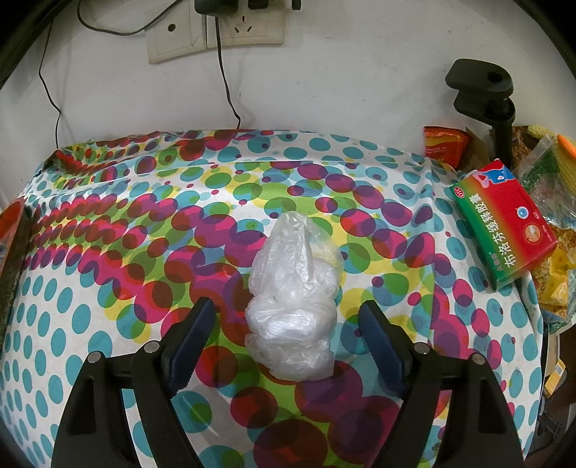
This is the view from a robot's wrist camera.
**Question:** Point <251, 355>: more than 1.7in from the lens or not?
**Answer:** Yes

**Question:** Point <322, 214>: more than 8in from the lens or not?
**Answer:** No

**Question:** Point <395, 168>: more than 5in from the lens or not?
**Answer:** Yes

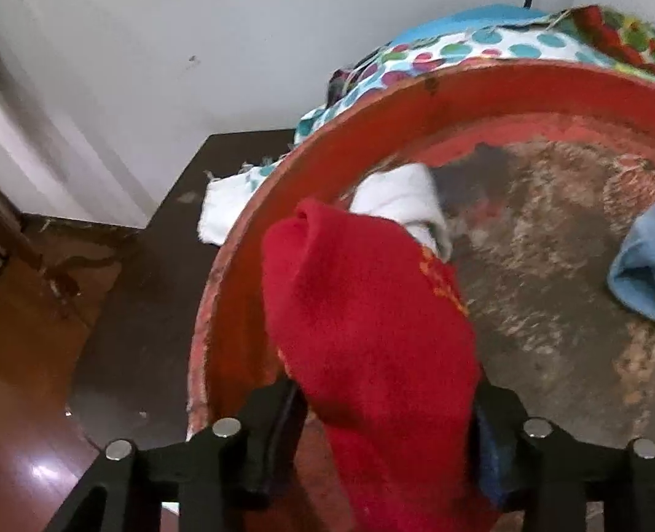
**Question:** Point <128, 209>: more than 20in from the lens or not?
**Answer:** Yes

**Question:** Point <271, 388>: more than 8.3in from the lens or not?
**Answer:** No

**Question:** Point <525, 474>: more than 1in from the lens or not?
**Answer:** Yes

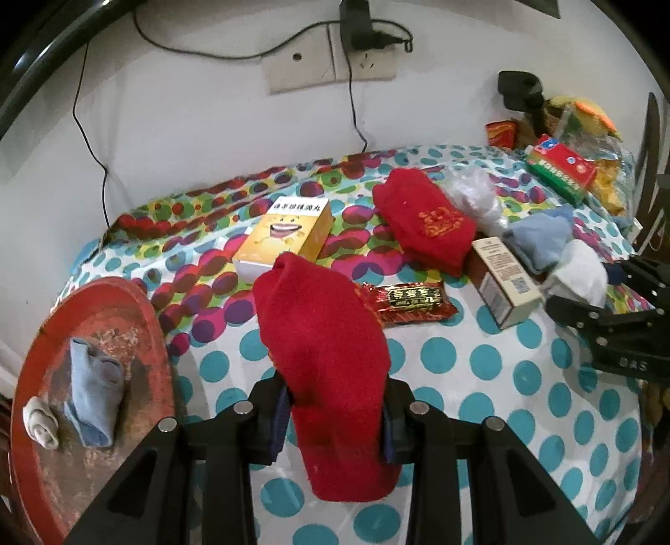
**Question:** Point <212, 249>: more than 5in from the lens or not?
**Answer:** Yes

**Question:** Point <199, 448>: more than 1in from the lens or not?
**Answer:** Yes

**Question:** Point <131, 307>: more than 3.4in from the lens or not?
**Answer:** Yes

